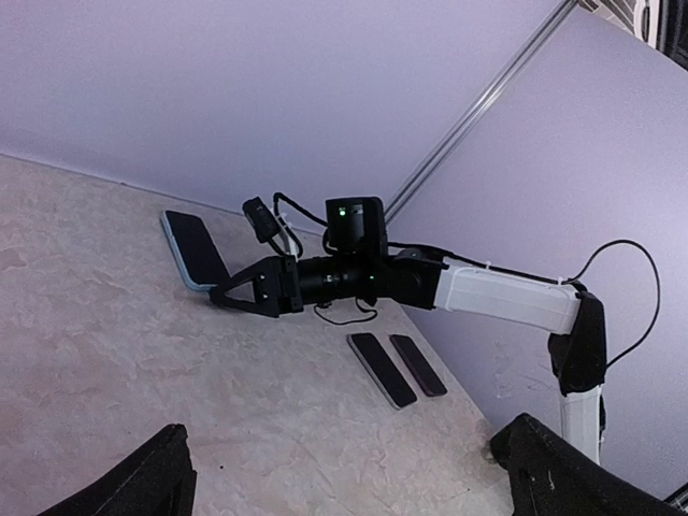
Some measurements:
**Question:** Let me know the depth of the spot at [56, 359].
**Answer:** ~256 mm

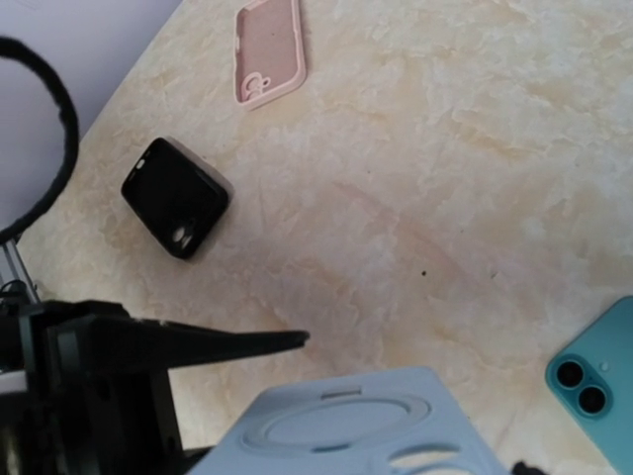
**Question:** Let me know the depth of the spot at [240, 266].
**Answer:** ~407 mm

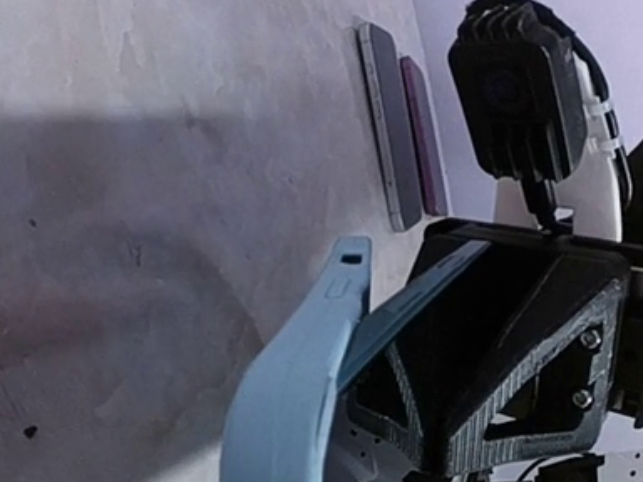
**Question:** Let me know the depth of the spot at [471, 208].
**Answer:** ~721 mm

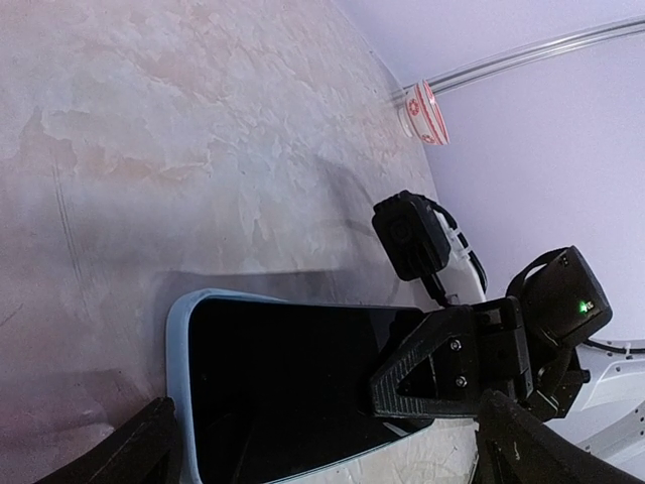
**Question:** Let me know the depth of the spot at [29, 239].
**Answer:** ~76 mm

